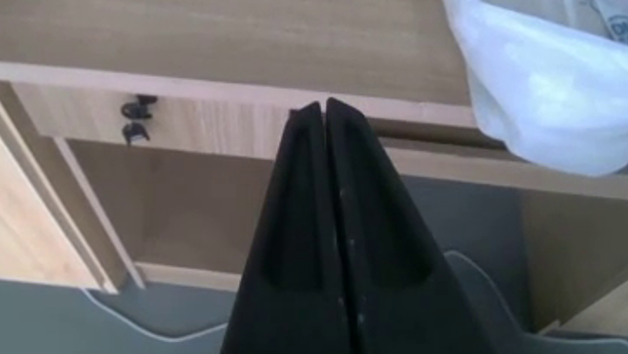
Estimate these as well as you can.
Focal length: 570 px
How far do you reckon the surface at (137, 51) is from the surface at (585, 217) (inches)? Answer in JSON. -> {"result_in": 32.0}
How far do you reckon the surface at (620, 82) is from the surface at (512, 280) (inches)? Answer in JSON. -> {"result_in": 33.4}
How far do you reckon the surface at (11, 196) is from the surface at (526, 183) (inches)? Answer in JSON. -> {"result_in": 26.2}
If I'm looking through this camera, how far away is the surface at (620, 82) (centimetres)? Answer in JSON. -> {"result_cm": 45.8}
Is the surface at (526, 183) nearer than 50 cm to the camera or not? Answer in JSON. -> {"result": false}
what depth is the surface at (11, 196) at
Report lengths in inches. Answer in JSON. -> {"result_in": 30.2}
